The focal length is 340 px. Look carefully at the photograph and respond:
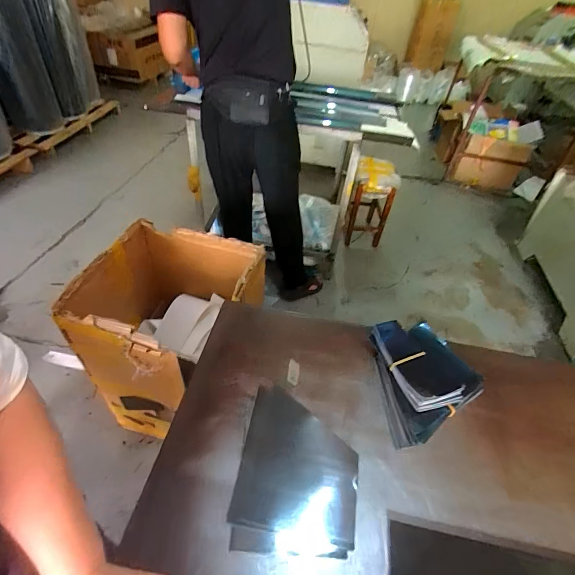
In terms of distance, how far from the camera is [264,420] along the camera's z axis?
0.54 metres

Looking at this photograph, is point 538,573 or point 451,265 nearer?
point 538,573

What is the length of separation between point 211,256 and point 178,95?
97.1 cm

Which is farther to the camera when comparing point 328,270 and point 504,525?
point 328,270

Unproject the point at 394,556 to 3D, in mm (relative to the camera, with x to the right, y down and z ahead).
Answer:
(134, 337, 430)

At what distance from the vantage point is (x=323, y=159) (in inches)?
106.40

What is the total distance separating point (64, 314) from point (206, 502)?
0.61 metres

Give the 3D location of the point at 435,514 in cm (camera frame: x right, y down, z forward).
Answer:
(20.0, 30.6, 46.4)

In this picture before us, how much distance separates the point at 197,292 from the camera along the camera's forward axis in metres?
1.29

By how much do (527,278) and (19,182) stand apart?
3.27 m

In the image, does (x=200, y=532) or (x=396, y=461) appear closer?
(x=200, y=532)

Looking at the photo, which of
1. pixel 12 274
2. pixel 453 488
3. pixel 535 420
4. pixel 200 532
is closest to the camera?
pixel 200 532

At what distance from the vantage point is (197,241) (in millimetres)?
1114

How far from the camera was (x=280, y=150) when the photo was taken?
1448 millimetres

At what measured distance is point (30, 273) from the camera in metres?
1.82

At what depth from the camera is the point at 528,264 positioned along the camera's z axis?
2.17 metres

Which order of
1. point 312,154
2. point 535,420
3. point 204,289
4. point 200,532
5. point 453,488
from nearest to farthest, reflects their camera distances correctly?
point 200,532, point 453,488, point 535,420, point 204,289, point 312,154

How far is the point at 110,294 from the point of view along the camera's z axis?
45.17 inches

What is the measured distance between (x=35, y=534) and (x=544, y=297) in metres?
2.46

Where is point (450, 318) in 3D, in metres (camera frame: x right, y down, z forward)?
(0.862, 0.166, 1.825)

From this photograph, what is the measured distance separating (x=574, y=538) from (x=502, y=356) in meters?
0.29

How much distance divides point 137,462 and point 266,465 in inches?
38.50

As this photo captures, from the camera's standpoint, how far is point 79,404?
1349mm
